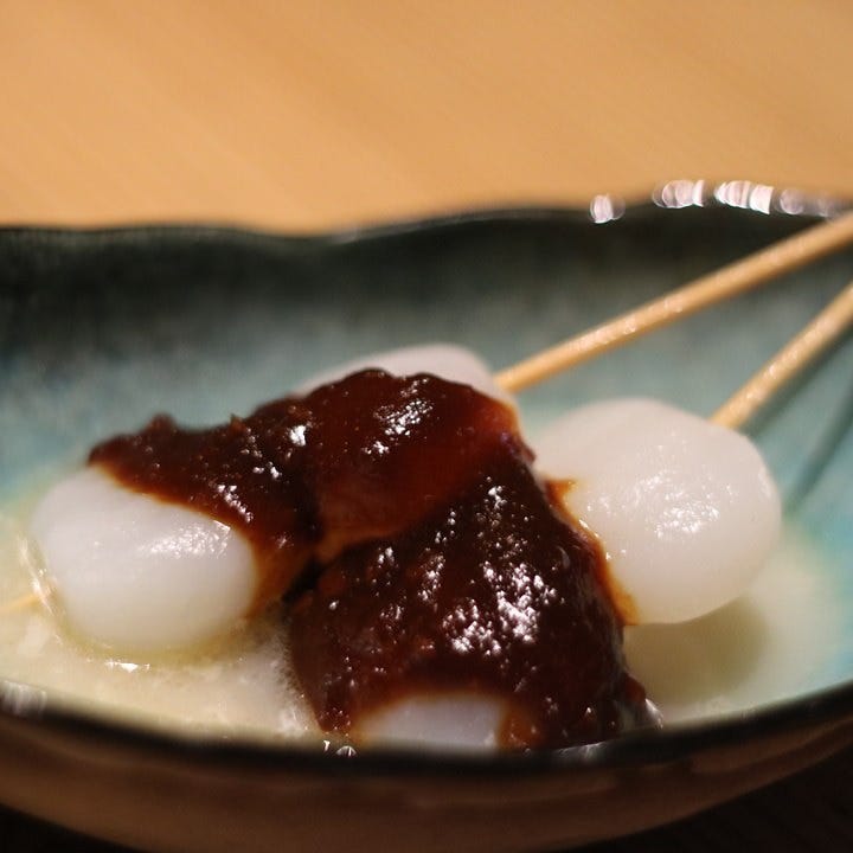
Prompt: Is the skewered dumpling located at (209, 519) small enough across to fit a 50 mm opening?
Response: Yes

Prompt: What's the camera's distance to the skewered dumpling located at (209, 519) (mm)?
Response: 200 mm

